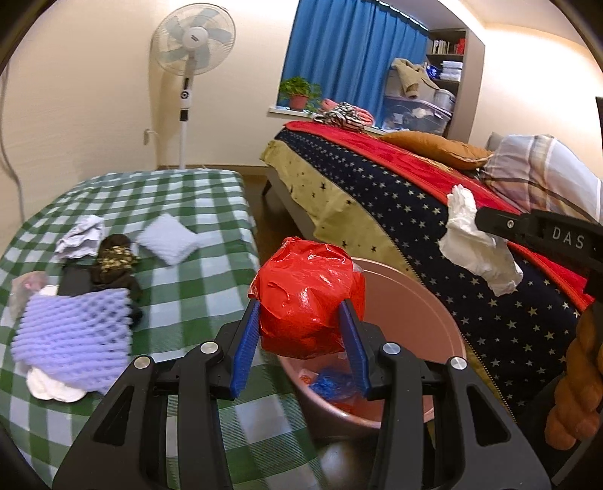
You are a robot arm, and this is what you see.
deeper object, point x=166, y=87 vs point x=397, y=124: point x=397, y=124
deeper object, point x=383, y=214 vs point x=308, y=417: point x=383, y=214
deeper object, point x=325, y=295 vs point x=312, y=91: point x=312, y=91
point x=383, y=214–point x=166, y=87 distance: 150.2 centimetres
